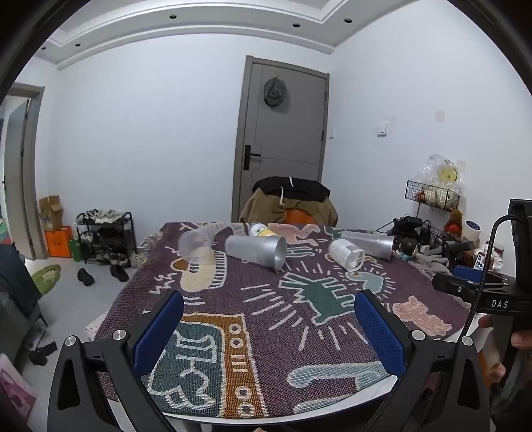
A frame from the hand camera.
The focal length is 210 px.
Measured across, the white squarish cup located at (x=346, y=254) comes to 6.9 cm.
The camera sees the yellow-and-white can at a depth of 60.2 cm.
